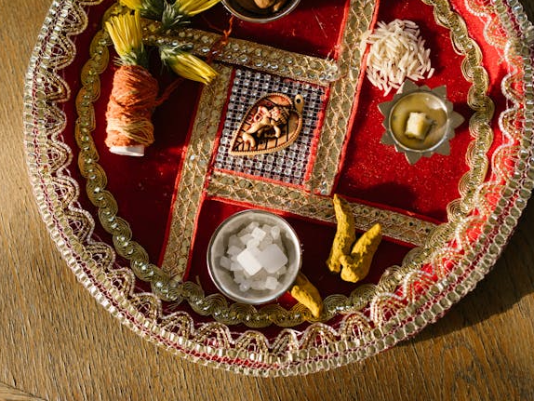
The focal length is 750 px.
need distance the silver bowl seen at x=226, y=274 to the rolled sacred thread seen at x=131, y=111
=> 111 millimeters
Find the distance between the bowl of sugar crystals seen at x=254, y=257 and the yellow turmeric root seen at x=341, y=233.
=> 54 millimeters
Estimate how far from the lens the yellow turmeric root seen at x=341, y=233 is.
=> 446 millimeters
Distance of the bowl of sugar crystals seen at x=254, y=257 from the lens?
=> 434 millimeters
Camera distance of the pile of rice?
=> 452 millimeters
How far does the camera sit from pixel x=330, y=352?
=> 445 millimeters
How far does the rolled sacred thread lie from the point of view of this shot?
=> 442 millimeters
